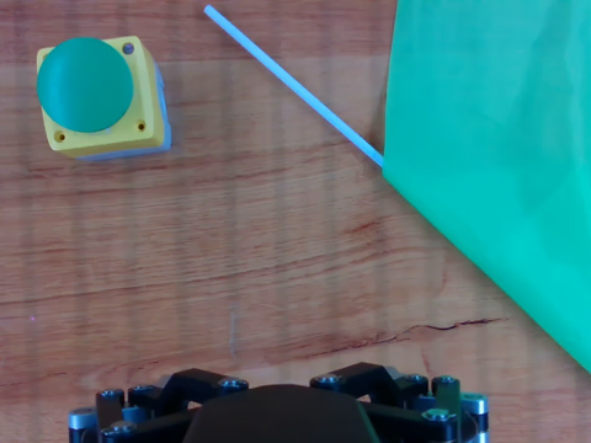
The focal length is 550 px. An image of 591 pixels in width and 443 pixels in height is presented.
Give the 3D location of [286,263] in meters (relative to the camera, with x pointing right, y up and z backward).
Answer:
(-0.007, -0.034, -0.446)

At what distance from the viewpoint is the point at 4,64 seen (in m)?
0.44

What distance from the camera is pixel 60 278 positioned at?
43.7 cm

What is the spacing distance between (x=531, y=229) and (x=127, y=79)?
317mm

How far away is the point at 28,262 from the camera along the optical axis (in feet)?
1.43

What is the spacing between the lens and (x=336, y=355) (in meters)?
0.45

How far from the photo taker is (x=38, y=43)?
0.44 m

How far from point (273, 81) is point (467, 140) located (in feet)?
0.53

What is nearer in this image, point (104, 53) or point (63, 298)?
point (104, 53)

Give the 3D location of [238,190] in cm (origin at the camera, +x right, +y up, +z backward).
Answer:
(-4.6, 2.5, -44.4)

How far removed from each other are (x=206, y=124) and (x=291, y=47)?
0.09 meters

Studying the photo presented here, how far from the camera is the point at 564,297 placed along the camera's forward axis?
0.43 metres

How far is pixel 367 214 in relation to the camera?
0.45 metres

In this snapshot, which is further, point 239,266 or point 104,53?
point 239,266

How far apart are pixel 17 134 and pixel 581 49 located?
45.2 centimetres

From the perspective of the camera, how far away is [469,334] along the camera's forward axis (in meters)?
0.45

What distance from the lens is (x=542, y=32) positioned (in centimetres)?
45.0

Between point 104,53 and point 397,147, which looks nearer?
point 104,53

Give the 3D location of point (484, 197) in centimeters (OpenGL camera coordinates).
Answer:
(14.8, 1.9, -44.1)

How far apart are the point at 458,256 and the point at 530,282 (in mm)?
56

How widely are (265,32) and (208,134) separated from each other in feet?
0.30
